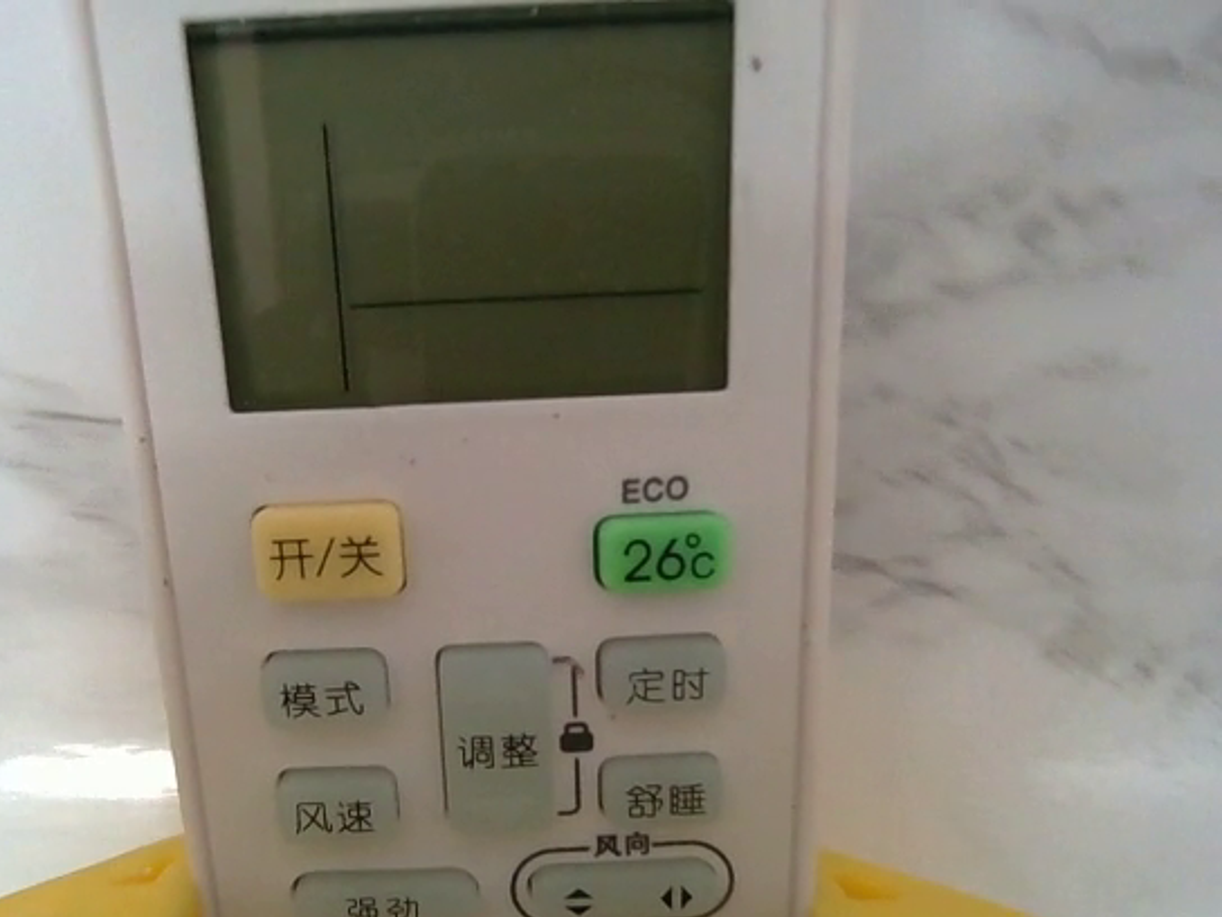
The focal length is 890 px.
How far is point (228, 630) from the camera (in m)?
0.067
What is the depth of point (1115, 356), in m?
0.084
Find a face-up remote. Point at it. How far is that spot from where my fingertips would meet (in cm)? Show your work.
Where the fingertips would meet: at (508, 888), depth ~ 9.3 cm
Face-up remote: at (486, 270), depth ~ 6.0 cm
Forward = object depth - fingertip depth = 6.0 - 9.3 = -3.3 cm
Right of the fingertips ~ -0.2 cm
Down from the fingertips ~ -5.5 cm
Total distance = sqrt(forward**2 + right**2 + down**2) = sqrt((-3.3)**2 + (-0.2)**2 + (-5.5)**2) = 6.4 cm
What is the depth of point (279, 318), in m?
0.061
